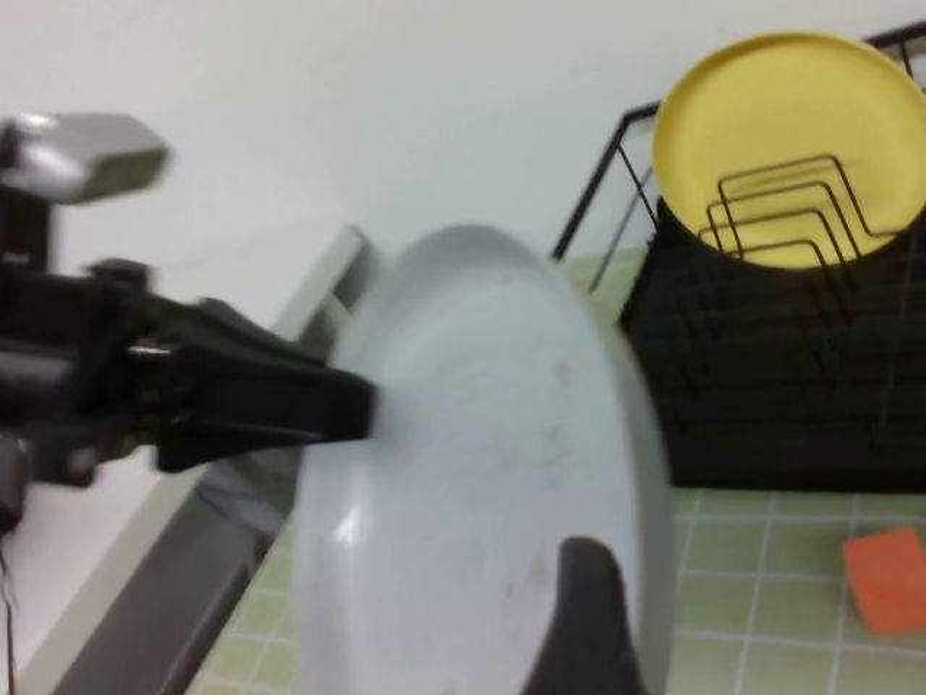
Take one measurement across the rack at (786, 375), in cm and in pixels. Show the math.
Real span ≈ 22.4 cm
Edge pixels: (739, 171), (739, 487)
Span in the image = 487 - 171 = 316 px
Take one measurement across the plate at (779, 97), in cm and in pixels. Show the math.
Real span ≈ 16.0 cm
Edge pixels: (789, 34), (789, 267)
Span in the image = 267 - 34 = 233 px
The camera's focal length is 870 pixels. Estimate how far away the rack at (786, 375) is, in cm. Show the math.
Distance from the camera = focal length * real span / span in the image = 870 * 22.4 / 316 = 61.7 cm
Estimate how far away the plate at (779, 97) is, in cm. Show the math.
Distance from the camera = focal length * real span / span in the image = 870 * 16.0 / 233 = 59.7 cm
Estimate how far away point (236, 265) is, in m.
1.056
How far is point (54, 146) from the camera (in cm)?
29.5
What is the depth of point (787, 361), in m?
0.582
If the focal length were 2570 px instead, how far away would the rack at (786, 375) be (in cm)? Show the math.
Distance from the camera = focal length * real span / span in the image = 2570 * 22.4 / 316 = 182.2 cm
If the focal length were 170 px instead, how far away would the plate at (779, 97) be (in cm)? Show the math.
Distance from the camera = focal length * real span / span in the image = 170 * 16.0 / 233 = 11.7 cm
